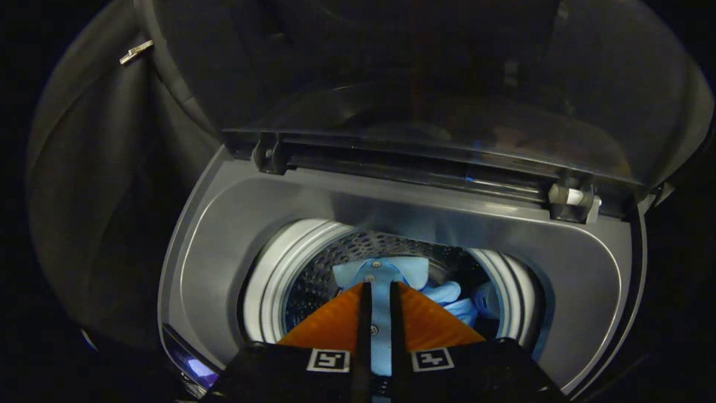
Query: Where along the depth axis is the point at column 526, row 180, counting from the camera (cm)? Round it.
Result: 14 cm
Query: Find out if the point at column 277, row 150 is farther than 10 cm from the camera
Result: yes
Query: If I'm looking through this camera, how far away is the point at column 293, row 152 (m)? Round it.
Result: 0.20 m
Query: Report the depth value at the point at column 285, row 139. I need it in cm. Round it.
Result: 18 cm
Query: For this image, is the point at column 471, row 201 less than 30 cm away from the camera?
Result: yes
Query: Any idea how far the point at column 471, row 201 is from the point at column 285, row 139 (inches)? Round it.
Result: 6 in
